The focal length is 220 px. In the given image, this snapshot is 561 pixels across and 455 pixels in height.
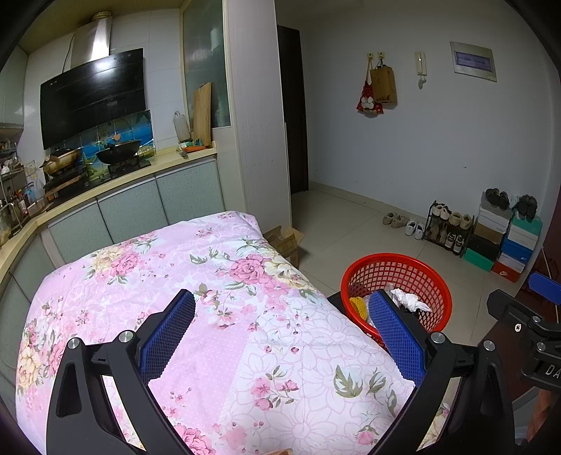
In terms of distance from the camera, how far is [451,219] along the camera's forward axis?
4.150 ft

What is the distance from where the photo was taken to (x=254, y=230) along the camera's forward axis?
0.502 m

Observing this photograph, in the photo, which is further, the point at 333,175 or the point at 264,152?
the point at 333,175

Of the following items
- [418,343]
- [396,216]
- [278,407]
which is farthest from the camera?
[396,216]

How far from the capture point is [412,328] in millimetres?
69

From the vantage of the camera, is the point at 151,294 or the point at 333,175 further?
the point at 333,175

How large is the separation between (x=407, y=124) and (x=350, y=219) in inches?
40.18

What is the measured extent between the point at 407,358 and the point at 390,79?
6.535ft

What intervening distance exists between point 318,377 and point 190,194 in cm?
119.9

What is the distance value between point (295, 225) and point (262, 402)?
172.3 centimetres

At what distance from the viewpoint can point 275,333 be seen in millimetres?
256

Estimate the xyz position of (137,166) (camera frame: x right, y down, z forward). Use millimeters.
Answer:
(-852, -395, 1051)

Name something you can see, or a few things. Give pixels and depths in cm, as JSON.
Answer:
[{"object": "pink floral cloth", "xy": [200, 316], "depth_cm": 28.2}, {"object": "stove", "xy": [117, 168], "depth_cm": 103.7}]

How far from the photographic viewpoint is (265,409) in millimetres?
167

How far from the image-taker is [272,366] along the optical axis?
8.37 inches

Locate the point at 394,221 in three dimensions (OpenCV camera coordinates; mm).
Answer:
(1001, -97, 1699)

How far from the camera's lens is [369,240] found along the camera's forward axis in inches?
62.62

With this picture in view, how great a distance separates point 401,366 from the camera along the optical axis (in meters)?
0.064
